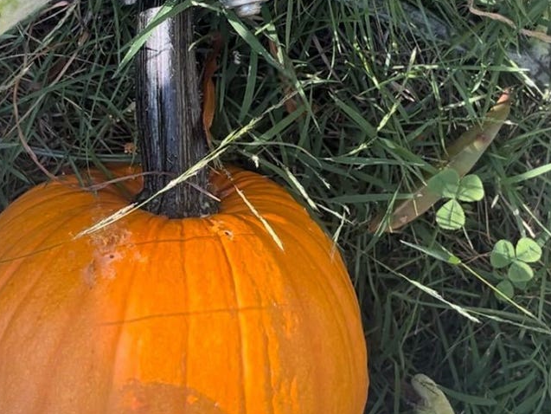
**Question:** depth check: the spot at x=195, y=399 beyond the spot at x=467, y=371?
**Answer:** Nope

**Question:** What is the true 3D distance from the spot at x=467, y=371 to the pumpkin stem at x=170, y=119 (centimetres)?
**Answer:** 20.7 centimeters

**Question:** Which is closest to the camera between the spot at x=89, y=308 and the spot at x=413, y=101?
**Answer:** The spot at x=89, y=308

**Question:** Camera distance of the pumpkin stem at x=170, y=119 (centimetres)?
**Answer:** 49.1 centimeters

**Question:** How long would a straight line from the spot at x=89, y=308 to the spot at x=195, y=399 be (centimetres)?
**Answer:** 5.1 centimeters

